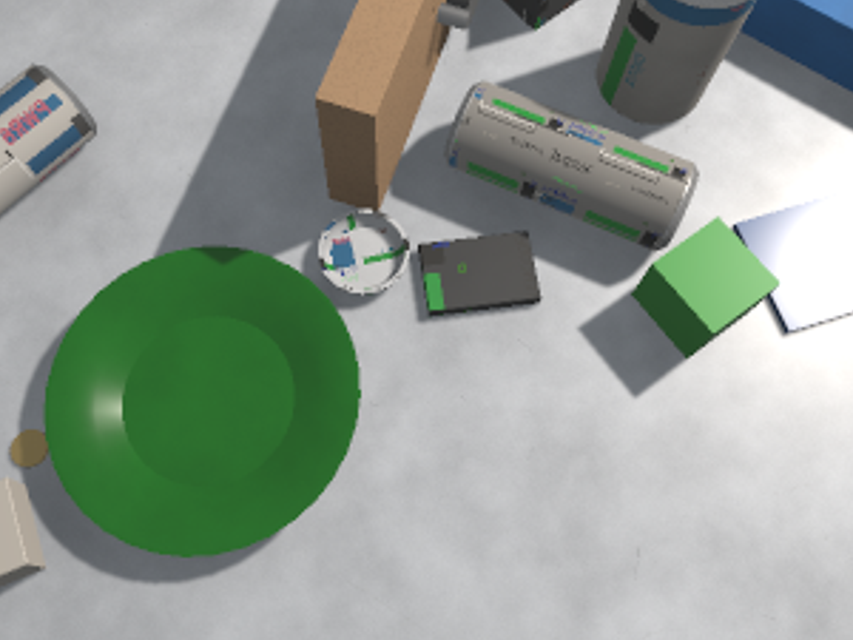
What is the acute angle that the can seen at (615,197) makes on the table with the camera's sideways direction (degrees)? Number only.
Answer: 24
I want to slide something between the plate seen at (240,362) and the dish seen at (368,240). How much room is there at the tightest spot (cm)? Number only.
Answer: 1
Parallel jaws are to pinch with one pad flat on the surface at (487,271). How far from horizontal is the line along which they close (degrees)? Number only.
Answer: 90
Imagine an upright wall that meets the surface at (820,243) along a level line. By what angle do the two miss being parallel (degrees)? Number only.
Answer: 90
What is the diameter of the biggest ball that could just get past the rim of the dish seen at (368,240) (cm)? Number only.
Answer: 5
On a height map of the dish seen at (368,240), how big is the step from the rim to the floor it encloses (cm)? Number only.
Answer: 1
